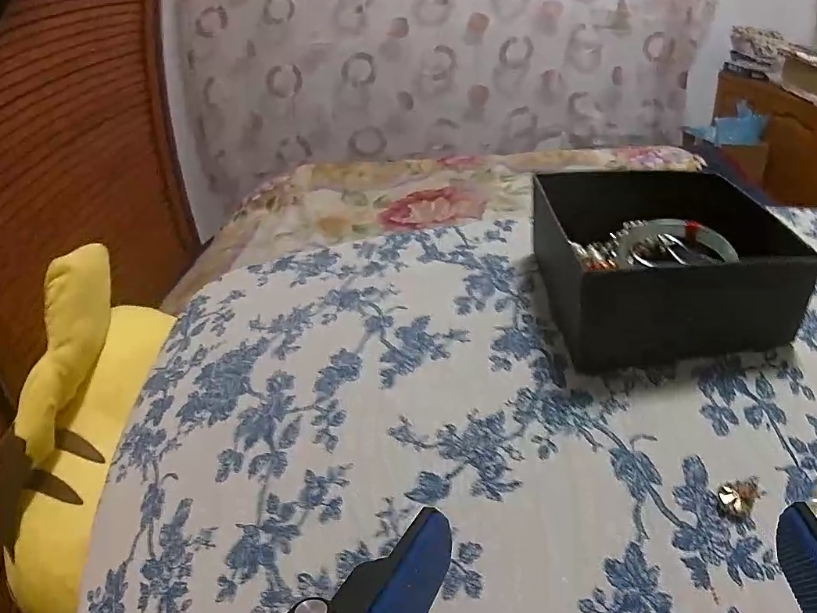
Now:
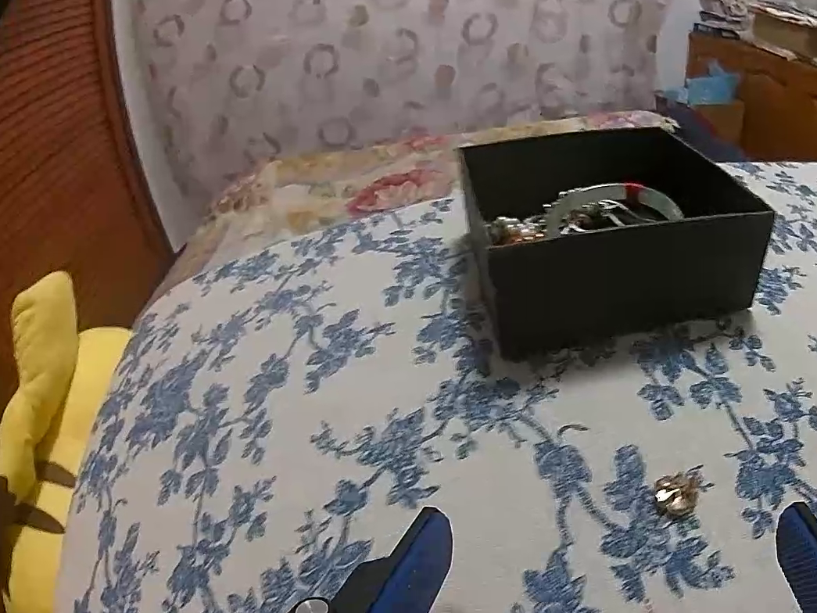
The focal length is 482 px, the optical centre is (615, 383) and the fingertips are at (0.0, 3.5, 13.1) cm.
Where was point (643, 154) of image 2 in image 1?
[702, 195]
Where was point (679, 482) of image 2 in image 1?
[739, 489]
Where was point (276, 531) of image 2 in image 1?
[353, 515]
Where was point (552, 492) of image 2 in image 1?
[628, 493]
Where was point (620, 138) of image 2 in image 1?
[680, 179]
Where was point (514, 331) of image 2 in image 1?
[593, 348]
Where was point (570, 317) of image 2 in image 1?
[641, 340]
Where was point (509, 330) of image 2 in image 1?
[588, 347]
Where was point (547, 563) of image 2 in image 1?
[625, 553]
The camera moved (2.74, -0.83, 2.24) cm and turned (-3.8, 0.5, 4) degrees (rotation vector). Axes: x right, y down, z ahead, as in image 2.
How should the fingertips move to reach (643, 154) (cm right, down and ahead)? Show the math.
Match in image 1: (702, 195)
Lens distortion: noticeable, but triangulation still works here
Corrected for the turn = (702, 195) rotated by (3.8, -0.5, -4) degrees = (685, 152)
Parallax in x = 685 − 643 = 42 px
Pixels from centre = 685 − 615 = 70 px
Depth = (focal length × move right − pixels from centre × move ahead) ÷ parallax = (482 × 2.74 − 70 × 2.24) ÷ 42 = (1320.68 − 156.8) ÷ 42 = 1163.88 ÷ 42 = 27.7 cm
Right of the camera ≈ 1.8 cm
Down from the camera ≈ -14.4 cm
Offset = (right, down, depth) − fingertips = (1.8, -14.4, 27.7) − (0.0, 3.5, 13.1) = (1.8, -17.9, 14.6) cm
Would the fingertips close on that exact spot? no
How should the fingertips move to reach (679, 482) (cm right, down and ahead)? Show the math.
Match in image 1: (739, 489)
Lens distortion: small
Corrected for the turn = (739, 489) rotated by (3.8, -0.5, -4) degrees = (739, 447)
Parallax in x = 739 − 679 = 60 px
Pixels from centre = 739 − 615 = 124 px
Depth = (focal length × move right − pixels from centre × move ahead) ÷ parallax = (482 × 2.74 − 124 × 2.24) ÷ 60 = (1320.68 − 277.76) ÷ 60 = 1042.92 ÷ 60 = 17.4 cm
Right of the camera = (x − centre x) × depth ÷ focal length = (679 − 615) × 17.4 ÷ 482 = 2.3 cm
Down from the camera = (y − centre y) × depth ÷ focal length = (482 − 383) × 17.4 ÷ 482 = 3.6 cm
Offset = (right, down, depth) − fingertips = (2.3, 3.6, 17.4) − (0.0, 3.5, 13.1) = (2.3, 0.1, 4.3) cm
Would the fingertips close on that exact spot? no
